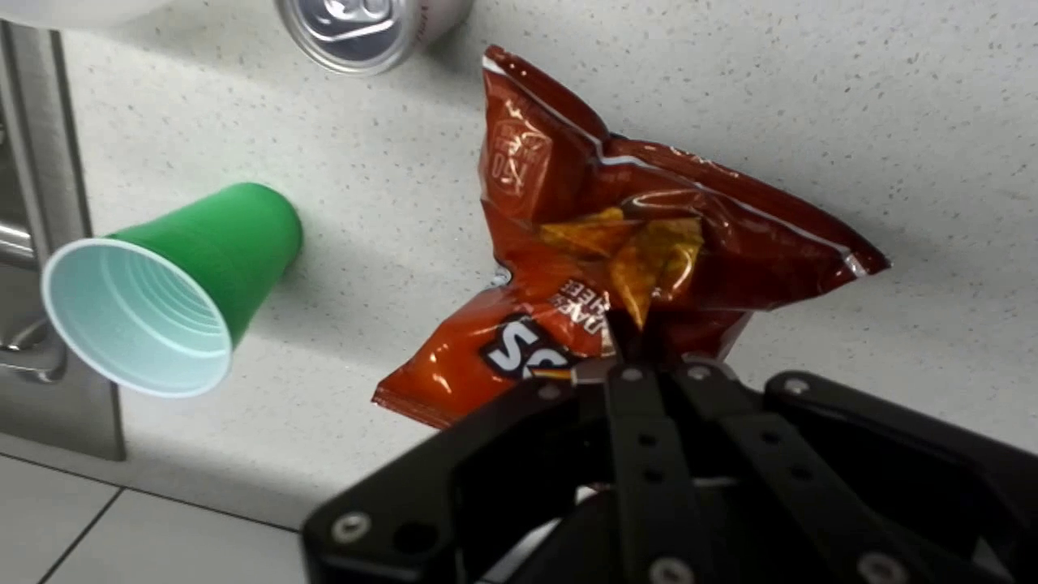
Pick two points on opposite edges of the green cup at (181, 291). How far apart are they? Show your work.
Real size ≈ 8.7 cm
Edges: (156, 219), (215, 385)
Size in the image = sqrt((215 - 156)^2 + (385 - 219)^2) = 176 px
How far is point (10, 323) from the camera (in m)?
0.46
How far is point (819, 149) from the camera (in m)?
0.32
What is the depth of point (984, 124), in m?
0.30
